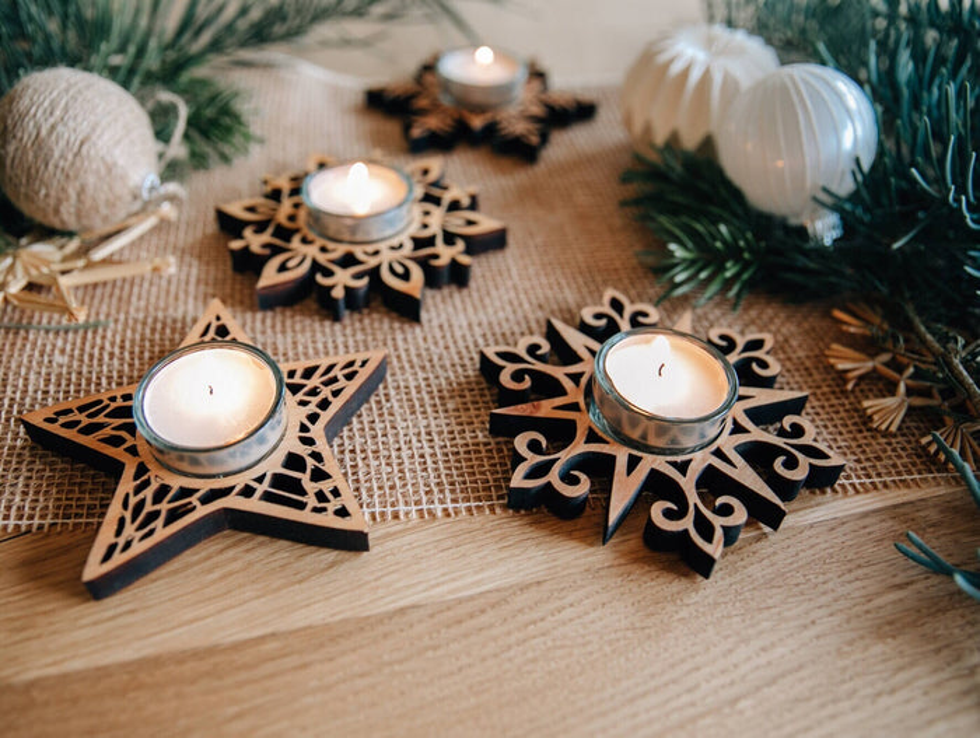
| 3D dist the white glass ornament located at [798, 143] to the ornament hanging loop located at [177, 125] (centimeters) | 22.1 |
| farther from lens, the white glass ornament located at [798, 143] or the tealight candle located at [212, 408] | white glass ornament |
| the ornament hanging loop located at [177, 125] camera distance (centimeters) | 41.5 |
